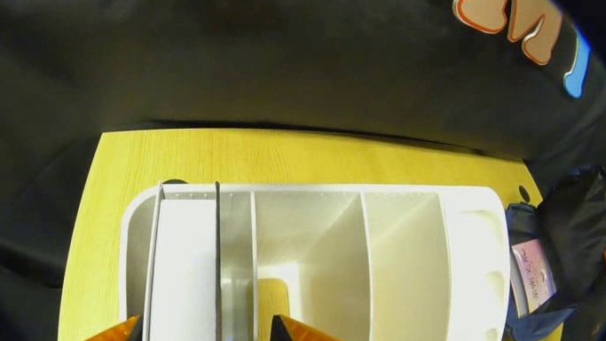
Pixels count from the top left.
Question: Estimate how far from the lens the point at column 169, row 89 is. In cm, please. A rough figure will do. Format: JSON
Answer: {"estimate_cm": 33}

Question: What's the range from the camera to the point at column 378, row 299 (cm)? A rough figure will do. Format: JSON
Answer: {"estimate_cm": 31}

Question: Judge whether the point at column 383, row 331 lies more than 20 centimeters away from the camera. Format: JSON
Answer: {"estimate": true}

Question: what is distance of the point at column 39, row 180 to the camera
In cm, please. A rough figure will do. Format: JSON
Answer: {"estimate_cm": 30}

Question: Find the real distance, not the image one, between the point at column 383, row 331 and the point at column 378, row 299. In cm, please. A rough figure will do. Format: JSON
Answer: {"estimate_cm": 5}

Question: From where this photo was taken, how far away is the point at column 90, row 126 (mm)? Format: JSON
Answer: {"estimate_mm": 338}

